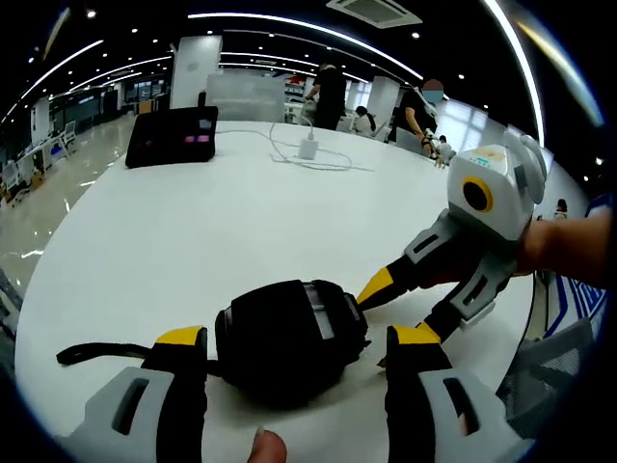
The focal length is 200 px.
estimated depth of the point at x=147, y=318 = 0.13 m
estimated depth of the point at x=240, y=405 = 0.10 m
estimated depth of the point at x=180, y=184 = 0.31 m
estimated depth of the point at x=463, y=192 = 0.12 m
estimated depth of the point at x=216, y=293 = 0.17 m
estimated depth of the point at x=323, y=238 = 0.27 m
